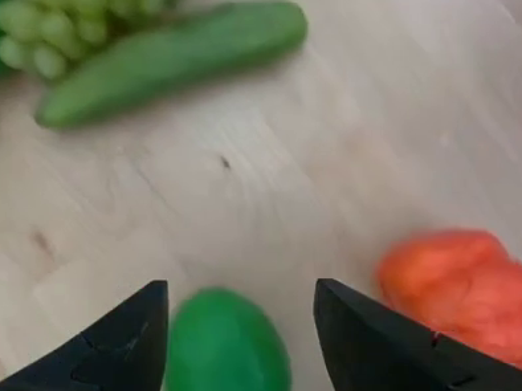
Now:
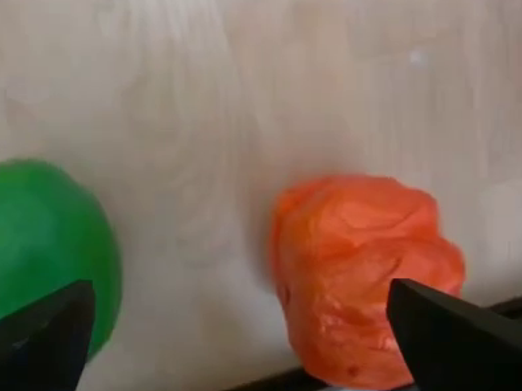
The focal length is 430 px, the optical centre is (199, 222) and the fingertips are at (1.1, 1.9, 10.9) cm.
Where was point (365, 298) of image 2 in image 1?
[459, 313]
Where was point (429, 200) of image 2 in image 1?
[485, 234]
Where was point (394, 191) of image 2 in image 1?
[456, 235]
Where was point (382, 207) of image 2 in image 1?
[449, 248]
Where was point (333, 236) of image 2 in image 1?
[422, 278]
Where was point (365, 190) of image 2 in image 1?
[434, 240]
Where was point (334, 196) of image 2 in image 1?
[415, 251]
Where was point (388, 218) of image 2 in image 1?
[455, 254]
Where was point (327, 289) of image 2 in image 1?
[431, 315]
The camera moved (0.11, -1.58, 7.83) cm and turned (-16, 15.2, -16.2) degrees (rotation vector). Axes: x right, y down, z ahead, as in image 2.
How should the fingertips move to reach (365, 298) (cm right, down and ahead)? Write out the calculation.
Match in image 1: (459, 313)
Lens distortion: small
Without the rotation = (459, 313) rotated by (16, -15.2, 16.2) degrees = (303, 234)
Disparity in y = 234 - 298 = -64 px
Pixels from centre = 234 - 222 = 12 px
Depth = (focal length · move down - pixels from centre · move ahead) / disparity = (430 · (-1.58) - 12 · 7.83) / (-64) = (-679.4 - 93.96) / (-64) = -773.36 / (-64) = 12.1 cm
Right of the camera = (x - centre x) · depth / focal length = (365 - 199) · 12.1 / 430 = 4.7 cm
Down from the camera = (y - centre y) · depth / focal length = (298 - 222) · 12.1 / 430 = 2.1 cm
From the fingertips = (right, down, depth) - fingertips = (4.7, 2.1, 12.1) - (1.1, 1.9, 10.9) = (3.6, 0.2, 1.2) cm
Between the fingers? maybe
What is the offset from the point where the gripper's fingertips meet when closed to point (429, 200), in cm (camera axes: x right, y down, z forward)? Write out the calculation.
Match in image 1: (485, 234)
Lens distortion: small
Without the rotation = (485, 234) rotated by (16, -15.2, 16.2) degrees = (348, 175)
Disparity in x = 348 - 429 = -81 px
Pixels from centre = 348 - 199 = 149 px
Depth = (focal length · move right - pixels from centre · move ahead) / disparity = (430 · 0.11 - 149 · 7.83) / (-81) = (47.3 - 1166.67) / (-81) = -1119.37 / (-81) = 13.8 cm
Right of the camera = (x - centre x) · depth / focal length = (429 - 199) · 13.8 / 430 = 7.4 cm
Down from the camera = (y - centre y) · depth / focal length = (200 - 222) · 13.8 / 430 = -0.7 cm
From the fingertips = (right, down, depth) - fingertips = (7.4, -0.7, 13.8) - (1.1, 1.9, 10.9) = (6.3, -2.6, 2.9) cm
Between the fingers? no
